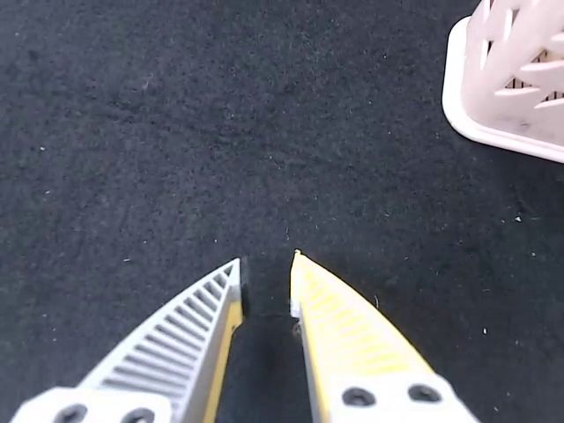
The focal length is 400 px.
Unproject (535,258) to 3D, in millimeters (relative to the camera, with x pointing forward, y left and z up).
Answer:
(160, -105, -21)

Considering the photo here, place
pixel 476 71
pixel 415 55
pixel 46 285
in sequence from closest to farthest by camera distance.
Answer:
pixel 46 285, pixel 476 71, pixel 415 55

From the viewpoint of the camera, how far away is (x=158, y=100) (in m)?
0.170

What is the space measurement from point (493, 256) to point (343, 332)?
0.094 meters

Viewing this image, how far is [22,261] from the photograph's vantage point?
0.143 m

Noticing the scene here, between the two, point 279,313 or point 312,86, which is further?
point 312,86

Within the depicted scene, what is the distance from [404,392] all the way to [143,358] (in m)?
0.054

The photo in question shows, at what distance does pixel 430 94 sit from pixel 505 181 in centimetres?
5.0

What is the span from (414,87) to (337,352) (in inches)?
5.37

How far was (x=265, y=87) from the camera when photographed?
0.580 feet

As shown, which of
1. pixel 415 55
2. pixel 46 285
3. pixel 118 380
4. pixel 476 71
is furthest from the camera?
pixel 415 55

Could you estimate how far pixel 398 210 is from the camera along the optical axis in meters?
0.162

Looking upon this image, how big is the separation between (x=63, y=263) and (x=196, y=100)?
0.271ft

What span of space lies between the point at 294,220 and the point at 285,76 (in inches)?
2.67

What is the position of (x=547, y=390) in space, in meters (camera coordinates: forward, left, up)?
(0.144, -0.100, -0.067)

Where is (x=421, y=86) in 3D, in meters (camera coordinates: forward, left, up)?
(0.184, -0.068, 0.055)

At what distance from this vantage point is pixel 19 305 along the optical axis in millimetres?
138

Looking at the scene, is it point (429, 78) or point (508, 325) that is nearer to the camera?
point (508, 325)

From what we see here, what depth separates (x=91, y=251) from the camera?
0.146m

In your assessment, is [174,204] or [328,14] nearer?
[174,204]

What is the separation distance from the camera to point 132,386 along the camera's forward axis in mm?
80

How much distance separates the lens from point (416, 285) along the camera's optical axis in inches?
6.00

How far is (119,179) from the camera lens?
0.156 m
